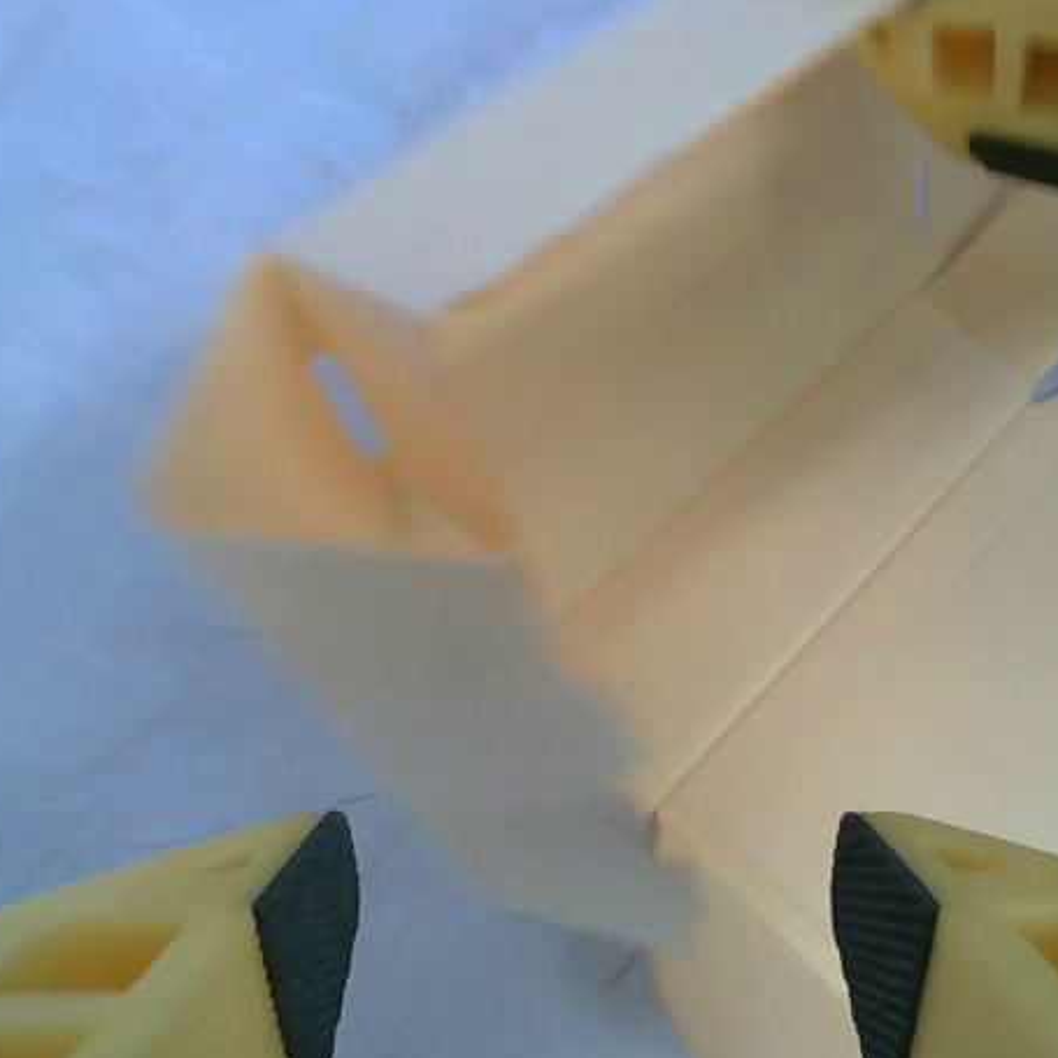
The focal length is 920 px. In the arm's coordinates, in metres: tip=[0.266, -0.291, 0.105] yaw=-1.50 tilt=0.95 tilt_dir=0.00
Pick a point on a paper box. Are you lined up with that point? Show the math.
Paper box: at (635, 473)
Where the gripper would land, going straight down: (550, 925)
Error right in the image ~ 0.016 m
Error up in the image ~ 0.086 m
Image right, in the arm's axes = (cos(yaw), sin(yaw)) = (cos(-1.50), sin(-1.50)) = (0.071, -0.997)
Image up, in the arm's axes = (-sin(yaw), cos(yaw)) = (0.997, 0.071)
Move = error right * image right + error up * image up = 0.016 * (0.071, -0.997) + 0.086 * (0.997, 0.071) = (0.087, -0.010) m
Target = tip + move = (0.266, -0.291) + (0.087, -0.010) = (0.353, -0.301) m
Length of the move = sqrt(0.087**2 + (-0.010)**2) = 0.088 m
Lined up (within 0.02 m)? 0.088 >= 0.02, so no
